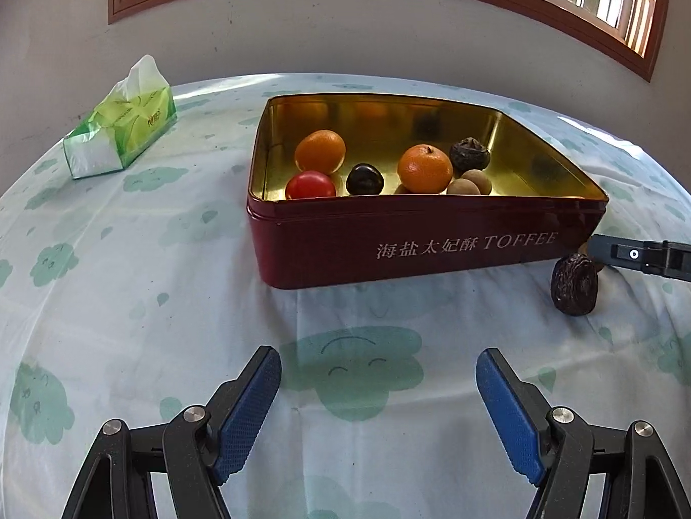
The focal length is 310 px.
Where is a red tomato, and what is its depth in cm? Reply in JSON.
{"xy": [310, 183], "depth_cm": 17.6}
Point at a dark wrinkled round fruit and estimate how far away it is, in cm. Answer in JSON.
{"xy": [574, 282], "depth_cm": 14.8}
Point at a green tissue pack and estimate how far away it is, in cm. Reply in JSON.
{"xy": [129, 119], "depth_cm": 21.3}
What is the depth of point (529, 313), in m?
0.159
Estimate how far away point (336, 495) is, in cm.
8.9
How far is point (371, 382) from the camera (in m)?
0.123
